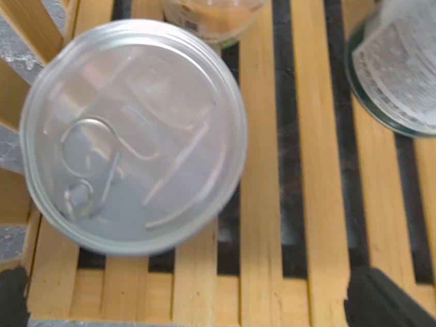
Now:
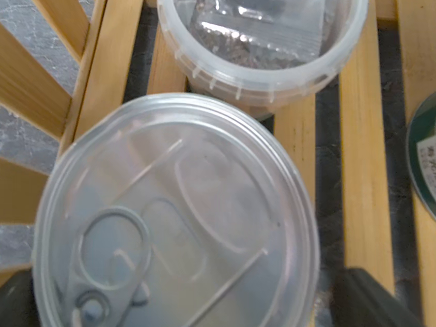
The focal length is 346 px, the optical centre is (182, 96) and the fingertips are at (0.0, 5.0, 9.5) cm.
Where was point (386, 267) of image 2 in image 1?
[333, 158]
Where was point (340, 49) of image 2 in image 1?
out of view
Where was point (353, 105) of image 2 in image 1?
[303, 32]
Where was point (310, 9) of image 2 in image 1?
out of view
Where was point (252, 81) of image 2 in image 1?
out of view
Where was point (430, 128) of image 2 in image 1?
[361, 39]
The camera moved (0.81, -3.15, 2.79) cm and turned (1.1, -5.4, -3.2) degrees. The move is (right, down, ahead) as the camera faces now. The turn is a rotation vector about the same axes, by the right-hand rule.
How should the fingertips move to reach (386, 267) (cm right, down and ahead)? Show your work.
Same point in image 1: (333, 158)
Lens distortion: small
Corrected for the turn = (333, 158) rotated by (-1.1, 5.4, 3.2) degrees = (370, 178)
Parallax in y = 178 − 267 = -89 px
Pixels from centre = 178 − 96 = 82 px
Depth = (focal length × move down − pixels from centre × move ahead) ÷ parallax = (346 × (-3.15) − 82 × 2.79) ÷ (-89) = (-1089.9 − 228.78) ÷ (-89) = -1318.68 ÷ (-89) = 14.8 cm
Right of the camera ≈ 8.7 cm
Down from the camera ≈ 6.9 cm
From the fingertips = (right, down, depth) − fingertips = (8.7, 6.9, 14.8) − (0.0, 5.0, 9.5) = (8.7, 1.9, 5.3) cm
Between the fingers? no
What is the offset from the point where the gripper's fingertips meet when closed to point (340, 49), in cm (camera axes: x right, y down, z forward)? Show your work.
Same point in image 1: out of view, so can't triangulate
Depth by eye ≈ 10.6 cm
Right of the camera = (x − centre x) × depth ÷ focal length = (340 − 182) × 10.6 ÷ 346 = 4.8 cm
Down from the camera = (y − centre y) × depth ÷ focal length = (49 − 96) × 10.6 ÷ 346 = -1.4 cm
From the fingertips = (right, down, depth) − fingertips = (4.8, -1.4, 10.6) − (0.0, 5.0, 9.5) = (4.8, -6.4, 1.1) cm
Between the fingers? no
